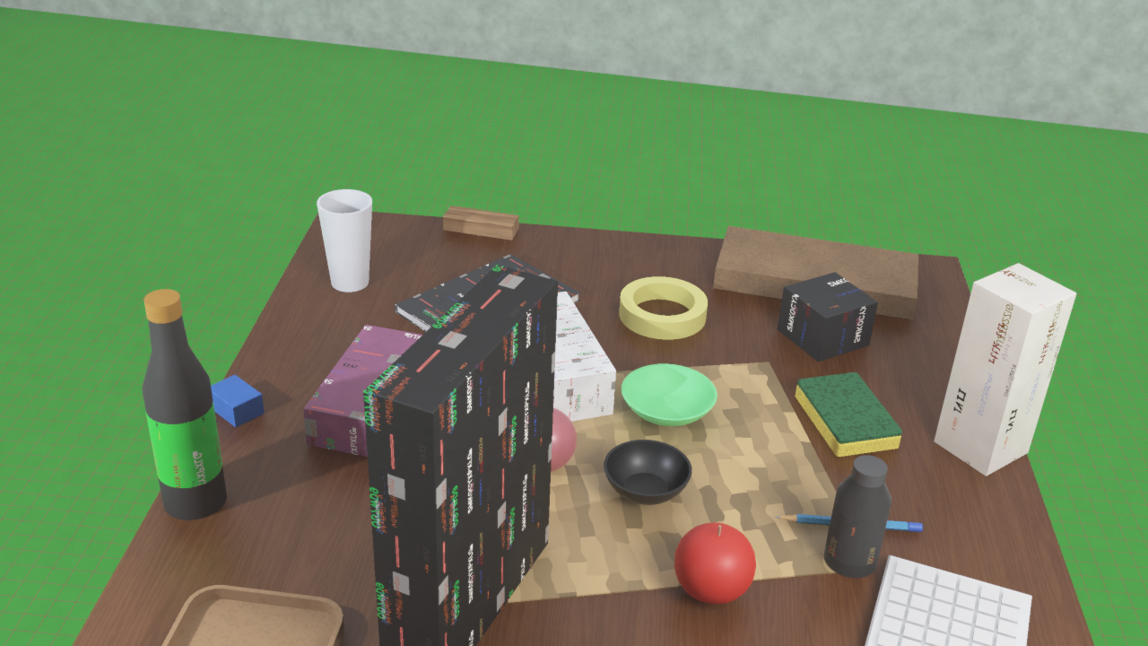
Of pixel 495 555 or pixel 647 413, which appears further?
pixel 647 413

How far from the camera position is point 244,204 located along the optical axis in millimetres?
3219

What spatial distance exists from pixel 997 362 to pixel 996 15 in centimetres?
284.1

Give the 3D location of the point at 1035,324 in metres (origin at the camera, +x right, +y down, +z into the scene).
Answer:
(0.444, 0.001, 1.190)

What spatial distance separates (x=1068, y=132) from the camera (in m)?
3.834

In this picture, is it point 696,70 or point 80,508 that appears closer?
point 80,508

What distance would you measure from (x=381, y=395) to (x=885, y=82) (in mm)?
3358

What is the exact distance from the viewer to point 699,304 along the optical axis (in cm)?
150.3

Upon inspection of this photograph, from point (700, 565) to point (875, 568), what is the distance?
0.193 meters

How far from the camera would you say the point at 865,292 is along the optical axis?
1.533 metres

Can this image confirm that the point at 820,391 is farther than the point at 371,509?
Yes

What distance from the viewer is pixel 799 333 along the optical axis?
1467mm

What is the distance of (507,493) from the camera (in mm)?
1034

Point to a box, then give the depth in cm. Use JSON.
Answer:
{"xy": [1003, 367], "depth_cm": 122.4}

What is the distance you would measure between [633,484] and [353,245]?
490 mm

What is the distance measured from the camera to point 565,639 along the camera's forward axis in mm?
1074

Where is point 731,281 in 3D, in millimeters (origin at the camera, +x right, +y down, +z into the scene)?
(200, -53, 1570)

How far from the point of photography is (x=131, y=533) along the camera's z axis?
217.0 cm
